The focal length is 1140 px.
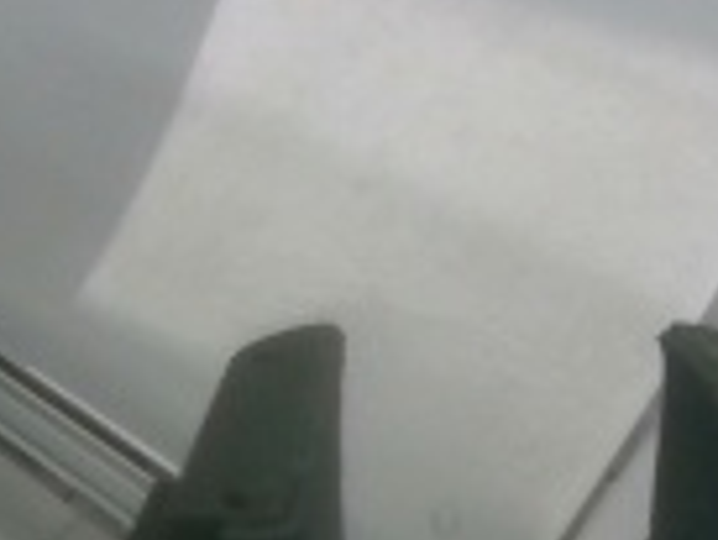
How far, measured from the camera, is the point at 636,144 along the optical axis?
10.14 inches

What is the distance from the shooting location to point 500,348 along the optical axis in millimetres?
212

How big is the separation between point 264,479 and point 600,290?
6.07 inches

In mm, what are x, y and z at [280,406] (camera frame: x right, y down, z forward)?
(-6, 11, 89)

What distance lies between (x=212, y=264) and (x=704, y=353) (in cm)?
15.1

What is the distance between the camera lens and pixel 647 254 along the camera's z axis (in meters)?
0.230

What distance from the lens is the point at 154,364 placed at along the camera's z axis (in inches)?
8.34

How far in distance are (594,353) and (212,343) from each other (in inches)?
2.82

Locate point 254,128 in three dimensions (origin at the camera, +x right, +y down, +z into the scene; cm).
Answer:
(-2.4, -3.2, 26.6)

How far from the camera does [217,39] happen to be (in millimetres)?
294

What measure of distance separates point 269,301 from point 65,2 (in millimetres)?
130

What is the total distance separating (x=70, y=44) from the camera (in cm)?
29.5

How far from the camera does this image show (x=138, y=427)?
0.201 m

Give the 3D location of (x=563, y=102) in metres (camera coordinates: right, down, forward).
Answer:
(0.048, -0.039, 0.270)

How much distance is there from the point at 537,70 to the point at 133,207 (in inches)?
4.07

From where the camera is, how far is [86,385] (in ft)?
0.686

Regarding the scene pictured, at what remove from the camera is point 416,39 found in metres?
0.291
